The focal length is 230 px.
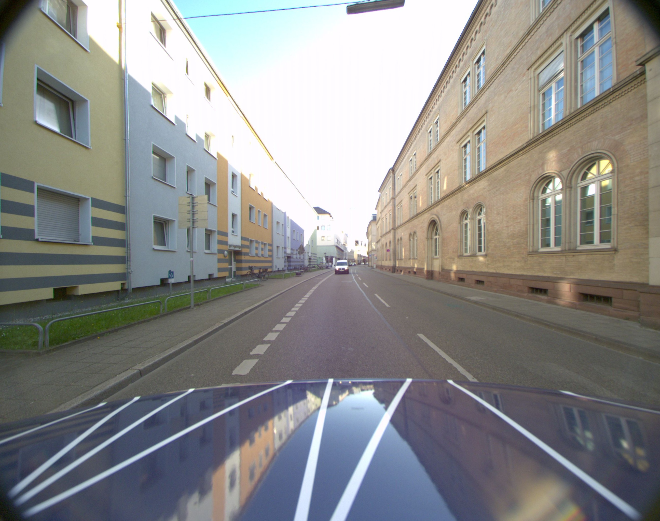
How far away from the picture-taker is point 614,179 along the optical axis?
19.6 feet

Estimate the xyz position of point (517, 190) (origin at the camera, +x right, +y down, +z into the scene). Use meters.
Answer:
(7.49, -2.93, 9.31)

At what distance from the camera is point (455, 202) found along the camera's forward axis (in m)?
14.5

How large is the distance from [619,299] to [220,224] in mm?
16356

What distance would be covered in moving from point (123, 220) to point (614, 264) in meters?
14.4

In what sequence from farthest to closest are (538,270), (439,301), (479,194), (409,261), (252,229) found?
(409,261), (252,229), (479,194), (439,301), (538,270)

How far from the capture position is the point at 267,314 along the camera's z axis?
7.51 metres

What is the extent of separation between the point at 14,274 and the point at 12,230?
38.1 inches

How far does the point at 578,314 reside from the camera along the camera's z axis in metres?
6.82

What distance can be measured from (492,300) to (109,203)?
14132 millimetres

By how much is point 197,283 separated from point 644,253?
51.6 ft

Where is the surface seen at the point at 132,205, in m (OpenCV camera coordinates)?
(-6.96, -2.00, 8.12)

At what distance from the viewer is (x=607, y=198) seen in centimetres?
647

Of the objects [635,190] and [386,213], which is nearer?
[635,190]

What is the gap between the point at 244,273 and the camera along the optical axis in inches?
680

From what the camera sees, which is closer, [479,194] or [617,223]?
[617,223]

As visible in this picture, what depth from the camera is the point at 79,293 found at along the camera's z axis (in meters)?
6.41

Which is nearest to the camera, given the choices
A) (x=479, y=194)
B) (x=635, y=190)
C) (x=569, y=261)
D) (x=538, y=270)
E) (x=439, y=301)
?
(x=635, y=190)

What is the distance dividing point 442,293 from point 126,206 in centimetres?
1367

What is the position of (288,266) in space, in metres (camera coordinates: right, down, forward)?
(-5.82, 0.43, 31.14)

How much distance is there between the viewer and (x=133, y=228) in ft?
26.7

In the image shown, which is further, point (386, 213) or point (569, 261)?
point (386, 213)

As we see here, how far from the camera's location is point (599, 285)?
251 inches
